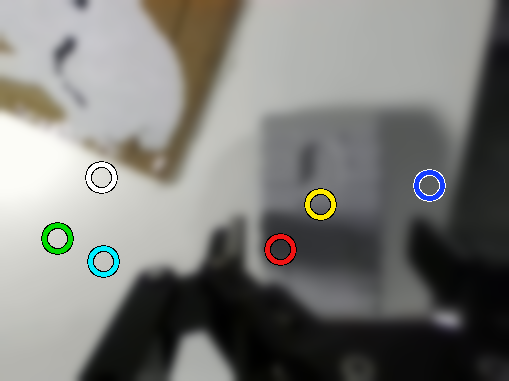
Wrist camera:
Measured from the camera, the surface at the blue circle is 0.20m away.
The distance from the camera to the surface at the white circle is 0.22m.
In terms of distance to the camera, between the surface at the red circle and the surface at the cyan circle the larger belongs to the surface at the cyan circle.
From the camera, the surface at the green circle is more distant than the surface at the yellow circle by 0.08m.
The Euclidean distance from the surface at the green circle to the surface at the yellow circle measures 0.17m.
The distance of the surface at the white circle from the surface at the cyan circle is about 0.05m.
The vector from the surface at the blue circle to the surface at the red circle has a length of 0.10m.
